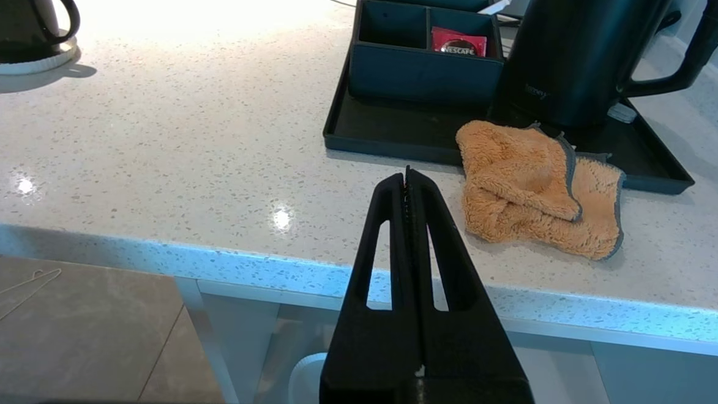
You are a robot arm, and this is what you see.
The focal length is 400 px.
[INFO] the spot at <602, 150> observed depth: 38.8 cm
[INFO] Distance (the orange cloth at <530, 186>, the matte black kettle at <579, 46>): 18.7 cm
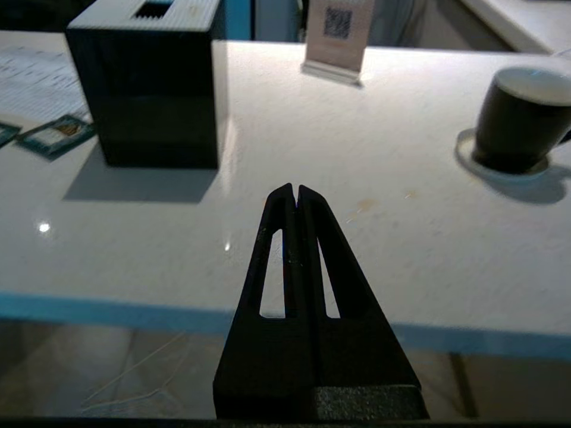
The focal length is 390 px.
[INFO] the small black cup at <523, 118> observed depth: 40.8 cm
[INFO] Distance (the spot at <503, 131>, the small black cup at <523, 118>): 2.4 cm
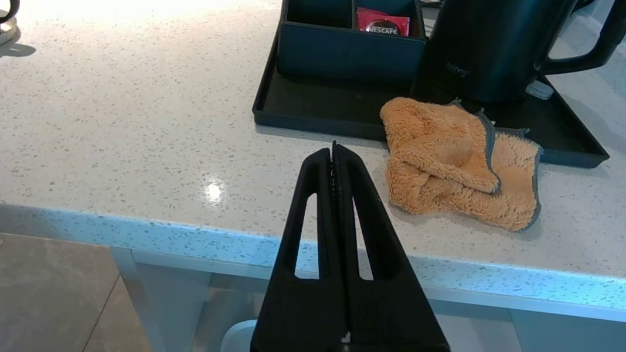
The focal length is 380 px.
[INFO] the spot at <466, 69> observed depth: 41.4 cm
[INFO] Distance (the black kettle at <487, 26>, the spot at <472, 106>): 8.4 cm
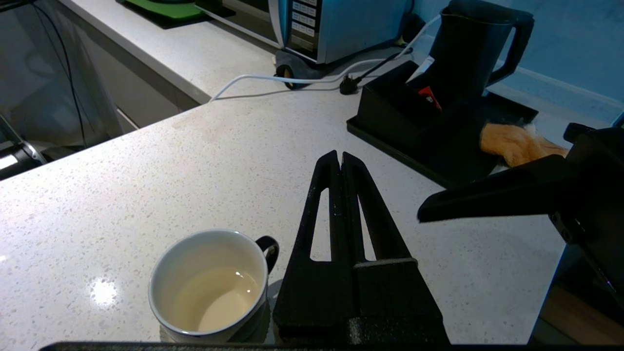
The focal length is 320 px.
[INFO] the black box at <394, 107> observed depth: 49.4 cm
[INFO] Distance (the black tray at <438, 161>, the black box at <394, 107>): 12.0 cm
